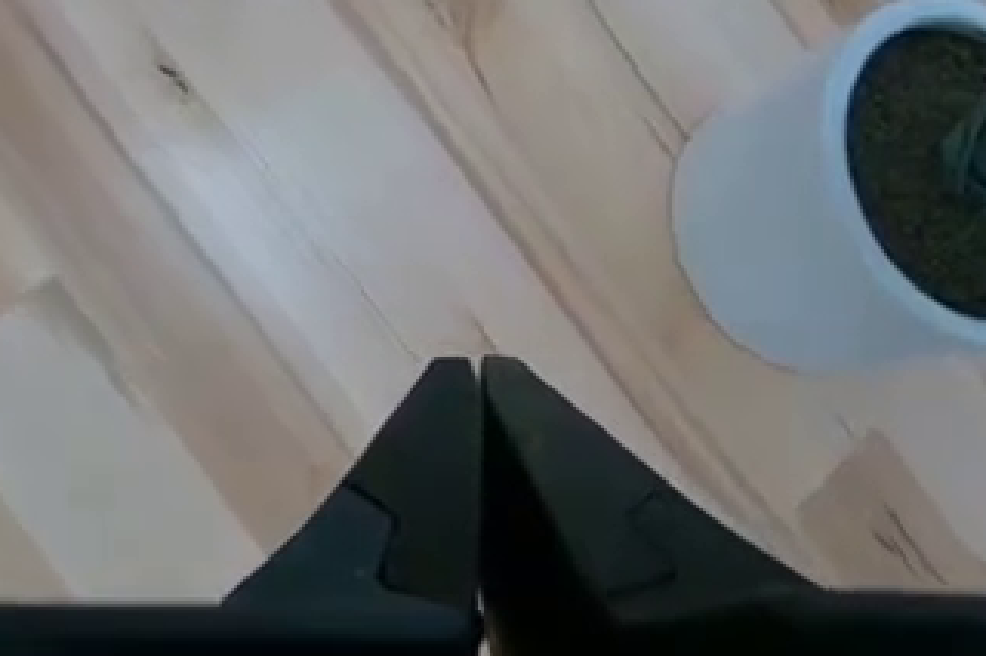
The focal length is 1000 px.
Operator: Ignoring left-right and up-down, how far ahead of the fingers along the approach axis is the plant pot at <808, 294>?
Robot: 15.1 centimetres
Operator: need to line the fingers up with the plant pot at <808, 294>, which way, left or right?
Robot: right
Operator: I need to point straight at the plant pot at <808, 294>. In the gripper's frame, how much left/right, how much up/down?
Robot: right by 10.7 centimetres; down by 5.4 centimetres
